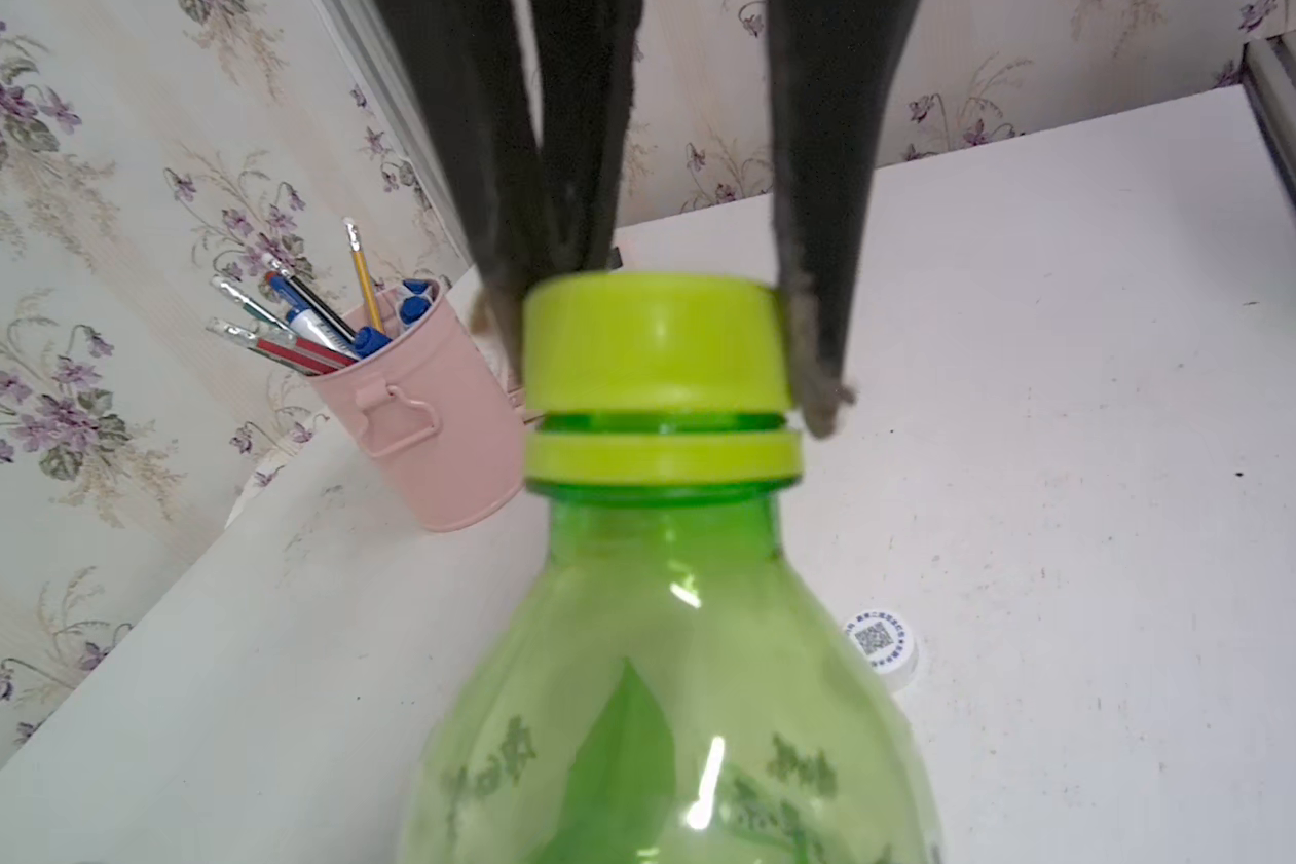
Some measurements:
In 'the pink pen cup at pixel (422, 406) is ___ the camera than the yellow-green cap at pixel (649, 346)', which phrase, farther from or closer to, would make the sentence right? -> farther from
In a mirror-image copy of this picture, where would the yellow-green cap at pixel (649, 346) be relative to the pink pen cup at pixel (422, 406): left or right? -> left
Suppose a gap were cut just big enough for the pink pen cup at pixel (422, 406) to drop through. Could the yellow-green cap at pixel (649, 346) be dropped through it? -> yes
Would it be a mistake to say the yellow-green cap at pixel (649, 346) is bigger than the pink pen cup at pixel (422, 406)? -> yes
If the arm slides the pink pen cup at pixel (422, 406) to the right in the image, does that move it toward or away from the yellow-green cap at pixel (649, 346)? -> toward
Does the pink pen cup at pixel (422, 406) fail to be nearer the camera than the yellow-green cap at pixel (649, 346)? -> yes
